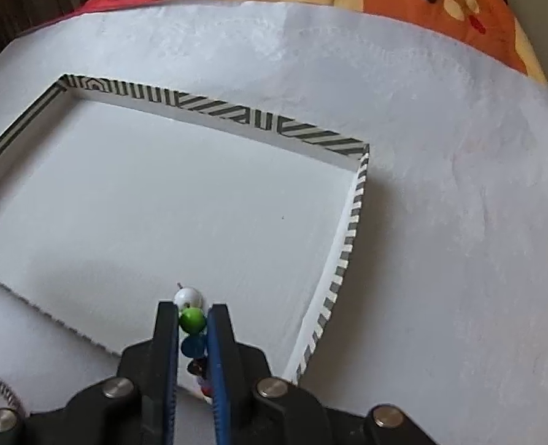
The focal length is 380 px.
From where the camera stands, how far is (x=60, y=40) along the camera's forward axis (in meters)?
0.391

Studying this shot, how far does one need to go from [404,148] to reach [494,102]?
0.454 feet

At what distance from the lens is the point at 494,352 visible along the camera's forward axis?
248 mm

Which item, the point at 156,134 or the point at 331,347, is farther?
the point at 156,134

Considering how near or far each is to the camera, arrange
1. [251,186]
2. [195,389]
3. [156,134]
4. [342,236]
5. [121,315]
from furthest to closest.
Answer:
[156,134], [251,186], [342,236], [121,315], [195,389]

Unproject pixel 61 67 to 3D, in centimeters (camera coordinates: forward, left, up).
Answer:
(38.0, 25.2, 19.5)

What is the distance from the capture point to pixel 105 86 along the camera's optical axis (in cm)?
34.3

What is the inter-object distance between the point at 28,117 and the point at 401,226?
372 millimetres

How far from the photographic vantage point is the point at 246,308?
0.254 m

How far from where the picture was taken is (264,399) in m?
0.075

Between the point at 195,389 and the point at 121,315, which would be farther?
the point at 121,315

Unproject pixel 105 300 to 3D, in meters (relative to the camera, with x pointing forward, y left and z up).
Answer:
(0.246, 0.119, -0.057)

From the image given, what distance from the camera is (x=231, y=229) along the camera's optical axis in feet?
0.946

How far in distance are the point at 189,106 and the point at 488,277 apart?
0.308 meters

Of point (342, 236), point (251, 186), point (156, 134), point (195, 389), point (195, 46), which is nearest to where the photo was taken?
point (195, 389)

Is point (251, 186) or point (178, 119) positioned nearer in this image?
point (251, 186)

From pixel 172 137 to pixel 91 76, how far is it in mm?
114

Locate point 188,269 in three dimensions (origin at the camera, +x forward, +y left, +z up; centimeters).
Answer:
(26.7, 6.2, -3.4)

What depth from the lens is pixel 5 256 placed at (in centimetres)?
25.4

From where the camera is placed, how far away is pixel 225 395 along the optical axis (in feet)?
0.251

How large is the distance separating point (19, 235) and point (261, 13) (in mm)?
338

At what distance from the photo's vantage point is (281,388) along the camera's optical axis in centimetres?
7.9

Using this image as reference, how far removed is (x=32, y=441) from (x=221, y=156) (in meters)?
0.294
